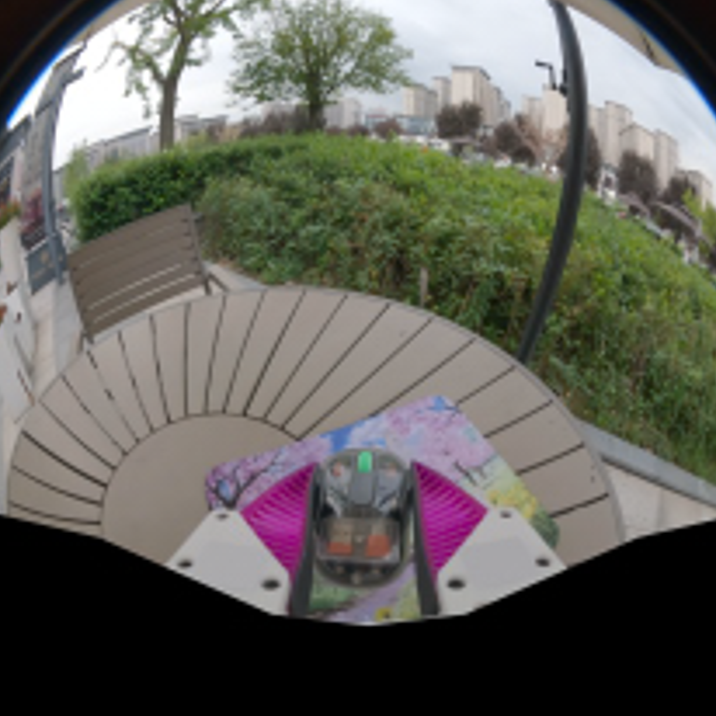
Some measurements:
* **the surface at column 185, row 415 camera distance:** 29.8 centimeters.
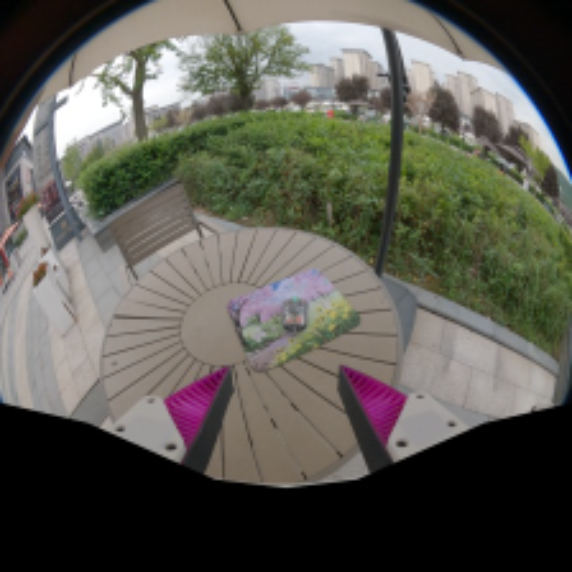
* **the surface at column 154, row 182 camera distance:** 286.0 centimeters.
